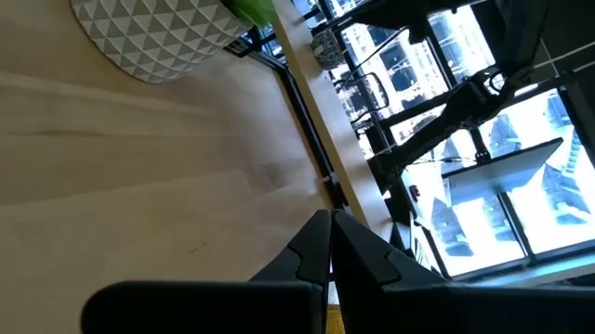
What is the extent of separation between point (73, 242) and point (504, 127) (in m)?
3.331

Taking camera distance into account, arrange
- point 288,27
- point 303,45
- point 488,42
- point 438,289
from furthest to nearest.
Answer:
point 488,42 → point 303,45 → point 288,27 → point 438,289

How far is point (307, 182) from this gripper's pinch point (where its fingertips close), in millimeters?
544

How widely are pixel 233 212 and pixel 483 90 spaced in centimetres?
51.5

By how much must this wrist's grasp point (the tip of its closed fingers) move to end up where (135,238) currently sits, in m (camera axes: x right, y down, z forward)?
(-0.145, 0.037, 0.135)

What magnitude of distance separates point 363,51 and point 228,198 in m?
3.106

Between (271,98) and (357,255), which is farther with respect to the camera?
(271,98)

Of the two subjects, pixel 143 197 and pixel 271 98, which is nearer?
pixel 143 197

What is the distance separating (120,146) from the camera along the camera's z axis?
26.7cm

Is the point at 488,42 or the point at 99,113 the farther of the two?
the point at 488,42

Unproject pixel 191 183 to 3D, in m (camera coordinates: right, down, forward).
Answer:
(-0.119, 0.015, 0.330)

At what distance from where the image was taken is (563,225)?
2.638 m

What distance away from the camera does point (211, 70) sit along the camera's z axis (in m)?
0.470

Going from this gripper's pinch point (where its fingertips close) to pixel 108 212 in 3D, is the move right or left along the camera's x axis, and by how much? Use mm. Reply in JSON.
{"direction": "left", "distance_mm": 159}

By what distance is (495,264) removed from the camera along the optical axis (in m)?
2.818

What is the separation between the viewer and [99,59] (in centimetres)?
28.2

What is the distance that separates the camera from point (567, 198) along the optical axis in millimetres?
2622

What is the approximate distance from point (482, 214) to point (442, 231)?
393mm

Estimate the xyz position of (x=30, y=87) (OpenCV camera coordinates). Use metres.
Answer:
(-0.197, -0.060, 0.217)

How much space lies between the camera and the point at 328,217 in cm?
9.6

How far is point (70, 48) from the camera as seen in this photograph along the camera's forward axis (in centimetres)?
25.9

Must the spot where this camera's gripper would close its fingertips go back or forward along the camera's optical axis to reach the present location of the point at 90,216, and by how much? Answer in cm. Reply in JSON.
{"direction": "forward", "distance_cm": 11.0}

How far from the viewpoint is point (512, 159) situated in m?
1.040

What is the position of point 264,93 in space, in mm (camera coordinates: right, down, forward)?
(-76, -162, 637)

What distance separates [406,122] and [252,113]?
83.7cm

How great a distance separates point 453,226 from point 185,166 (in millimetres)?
3119

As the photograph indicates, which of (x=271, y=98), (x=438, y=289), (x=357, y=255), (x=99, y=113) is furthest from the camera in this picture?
(x=271, y=98)
